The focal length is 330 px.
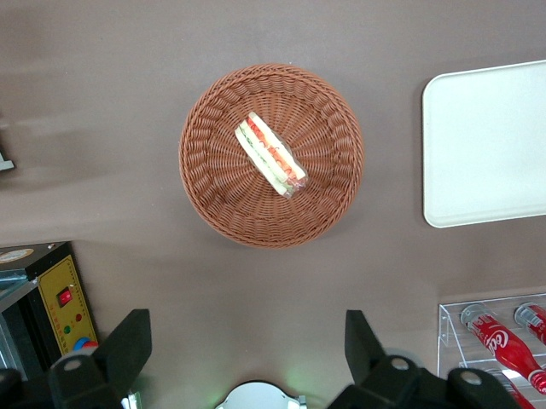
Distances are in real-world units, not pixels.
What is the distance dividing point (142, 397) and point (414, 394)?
80.0cm

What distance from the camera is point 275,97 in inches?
21.13

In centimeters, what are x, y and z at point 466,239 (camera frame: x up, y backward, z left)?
(-5.8, -62.1, -36.0)

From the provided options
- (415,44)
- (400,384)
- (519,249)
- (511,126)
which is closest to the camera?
(400,384)

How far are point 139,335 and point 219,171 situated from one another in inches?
17.84

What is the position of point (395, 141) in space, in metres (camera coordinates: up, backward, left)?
(0.116, -0.570, -0.207)

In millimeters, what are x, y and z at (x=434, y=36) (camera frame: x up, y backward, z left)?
(275, -523, -253)

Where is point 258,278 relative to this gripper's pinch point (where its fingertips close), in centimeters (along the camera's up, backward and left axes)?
(-8.2, -48.1, 2.2)

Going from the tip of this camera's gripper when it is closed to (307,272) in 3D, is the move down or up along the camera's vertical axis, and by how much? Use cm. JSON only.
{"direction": "down", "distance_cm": 7.0}

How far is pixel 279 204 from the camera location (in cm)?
59.0

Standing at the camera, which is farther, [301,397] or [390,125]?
[301,397]

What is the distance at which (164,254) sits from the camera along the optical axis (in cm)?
63.0

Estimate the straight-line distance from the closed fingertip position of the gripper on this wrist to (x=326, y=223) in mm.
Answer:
406

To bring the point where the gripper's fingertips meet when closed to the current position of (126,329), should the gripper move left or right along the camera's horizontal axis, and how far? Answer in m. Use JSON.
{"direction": "left", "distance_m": 0.045}

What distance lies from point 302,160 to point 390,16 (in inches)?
10.31

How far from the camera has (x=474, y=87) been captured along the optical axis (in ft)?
1.783

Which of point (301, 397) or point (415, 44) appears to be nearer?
point (415, 44)

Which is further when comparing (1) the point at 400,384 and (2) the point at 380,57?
(2) the point at 380,57

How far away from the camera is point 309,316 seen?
0.668 meters

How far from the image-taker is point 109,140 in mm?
569

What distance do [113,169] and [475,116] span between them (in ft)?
2.078

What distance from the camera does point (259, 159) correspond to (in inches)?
19.08

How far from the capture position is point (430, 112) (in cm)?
55.4

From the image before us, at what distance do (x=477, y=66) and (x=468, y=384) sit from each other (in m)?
0.592

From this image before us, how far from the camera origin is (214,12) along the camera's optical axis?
1.687 feet

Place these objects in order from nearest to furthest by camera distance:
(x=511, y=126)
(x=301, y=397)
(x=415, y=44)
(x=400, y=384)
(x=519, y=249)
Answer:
1. (x=400, y=384)
2. (x=415, y=44)
3. (x=511, y=126)
4. (x=519, y=249)
5. (x=301, y=397)

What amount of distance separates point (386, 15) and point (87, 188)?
0.584 meters
